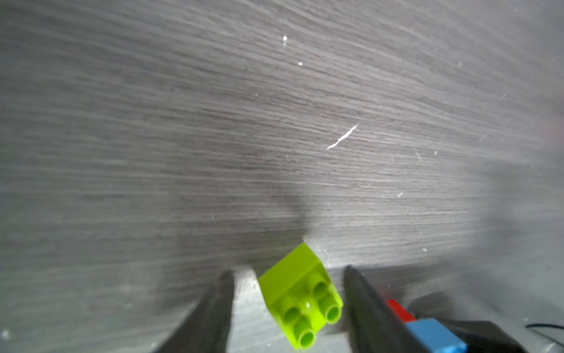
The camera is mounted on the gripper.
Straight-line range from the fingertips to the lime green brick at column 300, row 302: 1 centimeter.
